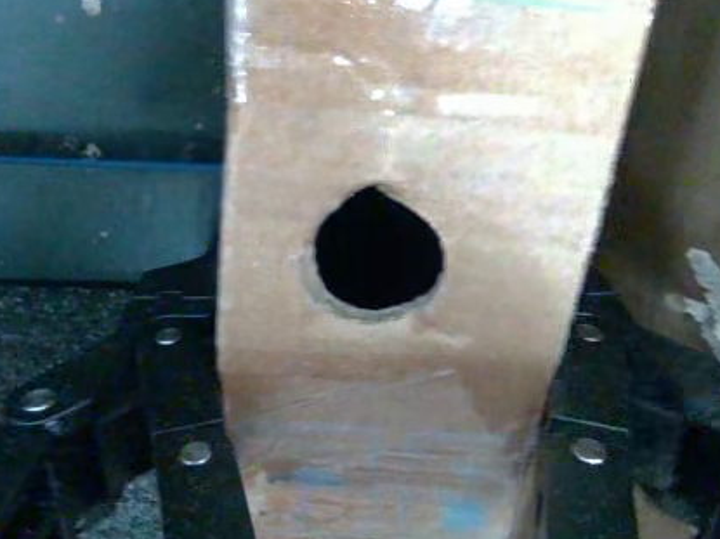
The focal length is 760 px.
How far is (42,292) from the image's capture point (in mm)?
229

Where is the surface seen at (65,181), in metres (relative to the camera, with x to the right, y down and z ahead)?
(-0.088, -0.026, 0.218)

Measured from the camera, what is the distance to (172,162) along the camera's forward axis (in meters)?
0.239

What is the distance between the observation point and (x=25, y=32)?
8.45 inches

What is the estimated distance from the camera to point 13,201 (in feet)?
0.716

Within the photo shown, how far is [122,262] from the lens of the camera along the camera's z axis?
9.12 inches

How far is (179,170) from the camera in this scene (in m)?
0.225

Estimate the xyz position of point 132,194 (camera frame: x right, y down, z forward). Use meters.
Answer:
(-0.069, -0.023, 0.224)

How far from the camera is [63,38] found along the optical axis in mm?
218

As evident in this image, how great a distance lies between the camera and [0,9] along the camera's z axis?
0.211 metres

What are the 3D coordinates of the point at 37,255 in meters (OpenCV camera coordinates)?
(-0.099, -0.004, 0.226)

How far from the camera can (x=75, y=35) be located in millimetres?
218
